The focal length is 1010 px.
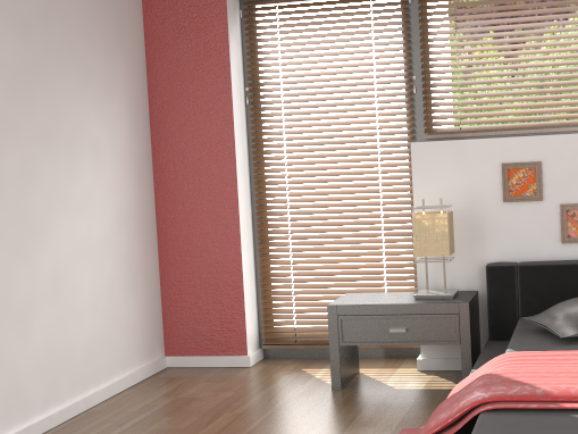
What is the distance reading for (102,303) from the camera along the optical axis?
5.14 metres

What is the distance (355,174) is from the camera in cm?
559

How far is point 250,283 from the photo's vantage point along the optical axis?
18.9 ft

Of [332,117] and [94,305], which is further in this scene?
[332,117]

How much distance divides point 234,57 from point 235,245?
1049 mm

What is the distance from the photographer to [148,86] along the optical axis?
573cm

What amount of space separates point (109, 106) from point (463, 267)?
2016 mm

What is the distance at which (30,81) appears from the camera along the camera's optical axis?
4.57 m

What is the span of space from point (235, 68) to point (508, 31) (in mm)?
1515

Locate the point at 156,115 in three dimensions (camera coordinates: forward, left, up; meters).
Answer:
(5.73, 0.74, 0.57)

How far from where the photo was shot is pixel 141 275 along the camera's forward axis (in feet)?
18.3

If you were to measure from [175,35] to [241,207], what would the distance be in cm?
102

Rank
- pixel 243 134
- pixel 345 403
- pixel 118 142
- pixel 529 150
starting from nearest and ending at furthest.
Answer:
pixel 345 403 < pixel 529 150 < pixel 118 142 < pixel 243 134

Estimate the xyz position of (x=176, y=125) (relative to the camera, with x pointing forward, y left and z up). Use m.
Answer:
(5.70, 0.63, 0.51)

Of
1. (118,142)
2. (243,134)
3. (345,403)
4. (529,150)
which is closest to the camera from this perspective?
(345,403)

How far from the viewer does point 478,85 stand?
17.8ft

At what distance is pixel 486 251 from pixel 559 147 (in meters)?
0.65

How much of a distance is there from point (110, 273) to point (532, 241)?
85.0 inches

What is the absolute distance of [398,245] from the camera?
18.3 feet

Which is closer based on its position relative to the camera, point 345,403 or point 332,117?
point 345,403

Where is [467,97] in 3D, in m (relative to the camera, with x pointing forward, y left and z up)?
(5.38, -0.96, 0.65)

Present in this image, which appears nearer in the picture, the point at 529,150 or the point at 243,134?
the point at 529,150

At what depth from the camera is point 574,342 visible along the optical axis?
4203 mm
